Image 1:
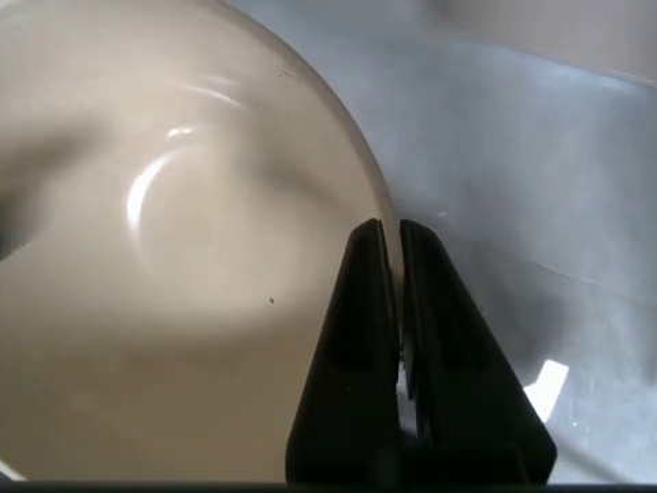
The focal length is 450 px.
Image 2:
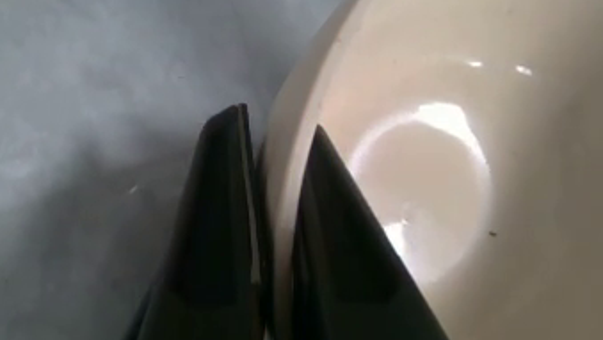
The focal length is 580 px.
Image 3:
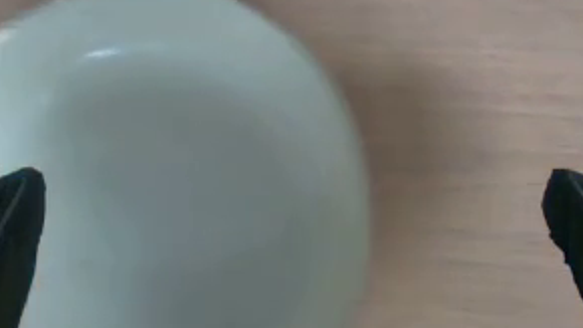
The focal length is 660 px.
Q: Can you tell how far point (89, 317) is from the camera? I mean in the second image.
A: 70.9 centimetres
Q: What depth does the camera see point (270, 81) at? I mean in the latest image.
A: 20.9 centimetres
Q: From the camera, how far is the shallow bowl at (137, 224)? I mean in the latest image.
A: 21.4 centimetres
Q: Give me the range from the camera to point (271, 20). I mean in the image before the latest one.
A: 81.7 centimetres
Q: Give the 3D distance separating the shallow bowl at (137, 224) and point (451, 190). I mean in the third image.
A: 10.2 centimetres
